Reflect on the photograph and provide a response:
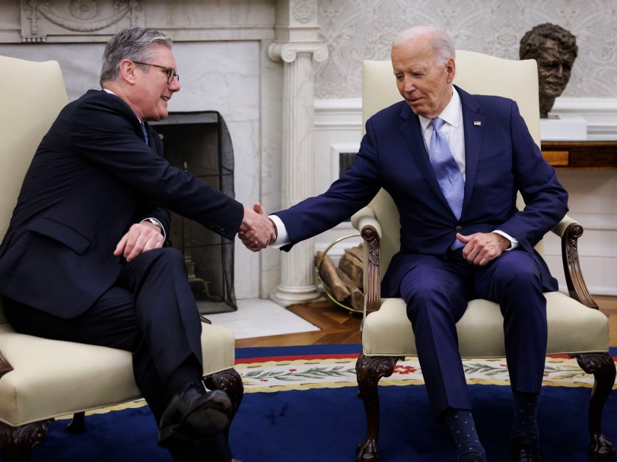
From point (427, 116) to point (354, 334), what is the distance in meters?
1.44

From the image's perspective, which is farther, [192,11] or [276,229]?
[192,11]

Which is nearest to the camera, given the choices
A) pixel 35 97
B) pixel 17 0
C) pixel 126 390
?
pixel 126 390

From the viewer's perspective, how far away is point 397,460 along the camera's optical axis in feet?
8.55

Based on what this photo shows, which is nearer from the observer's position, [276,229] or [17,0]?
[276,229]

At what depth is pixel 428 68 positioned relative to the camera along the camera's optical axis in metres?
2.73

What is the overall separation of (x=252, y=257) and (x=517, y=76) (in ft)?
6.32

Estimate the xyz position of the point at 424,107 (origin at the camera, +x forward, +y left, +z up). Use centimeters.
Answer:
(278, -36, 38)

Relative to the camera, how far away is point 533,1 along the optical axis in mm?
4726

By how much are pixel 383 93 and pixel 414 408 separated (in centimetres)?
107

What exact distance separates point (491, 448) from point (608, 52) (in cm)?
280

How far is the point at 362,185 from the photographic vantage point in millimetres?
2918

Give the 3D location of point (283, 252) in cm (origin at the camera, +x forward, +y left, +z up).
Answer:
(458, 13, -11)

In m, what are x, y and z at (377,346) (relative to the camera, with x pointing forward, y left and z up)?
(2.53, -0.19, -0.32)

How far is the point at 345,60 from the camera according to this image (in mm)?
4667

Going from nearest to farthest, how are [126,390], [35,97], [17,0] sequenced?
[126,390] < [35,97] < [17,0]

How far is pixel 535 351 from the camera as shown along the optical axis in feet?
8.01

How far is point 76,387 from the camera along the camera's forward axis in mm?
2091

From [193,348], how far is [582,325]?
43.4 inches

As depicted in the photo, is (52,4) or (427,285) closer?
(427,285)

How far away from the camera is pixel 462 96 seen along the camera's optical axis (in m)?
2.89

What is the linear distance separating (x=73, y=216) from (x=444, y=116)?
1182mm

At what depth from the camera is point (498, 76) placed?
122 inches
